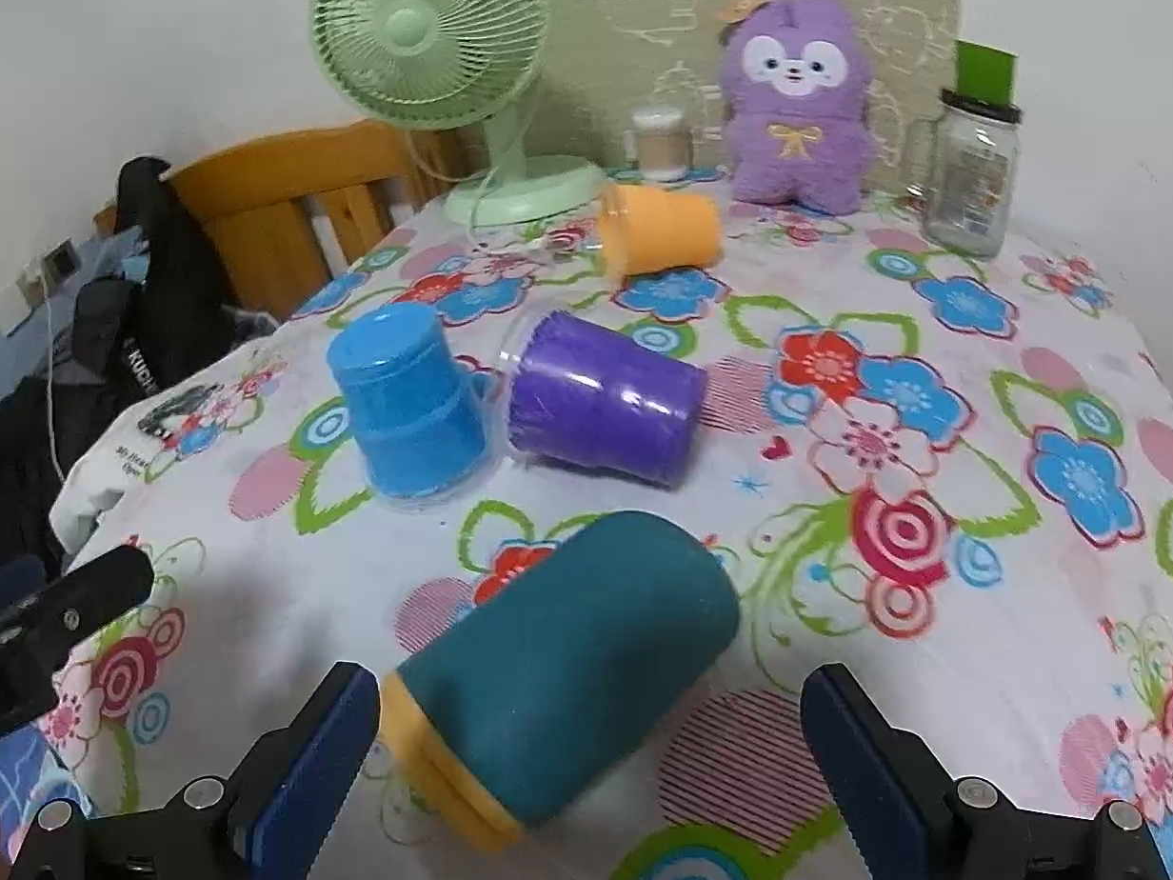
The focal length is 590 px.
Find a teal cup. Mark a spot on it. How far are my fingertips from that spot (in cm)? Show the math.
Where the fingertips would meet: at (593, 674), depth ≈ 12.9 cm
Teal cup: at (569, 660), depth ≈ 15.5 cm
Ahead = object depth − fingertip depth = 15.5 − 12.9 = 2.6 cm
Right of the fingertips ≈ -0.6 cm
Down from the fingertips ≈ 0.3 cm
Straight-line distance = √(ahead² + right² + down²) = √(2.6² + (-0.6)² + 0.3²) = 2.7 cm
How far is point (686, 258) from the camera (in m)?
0.378
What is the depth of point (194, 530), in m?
0.294
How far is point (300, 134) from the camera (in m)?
0.614
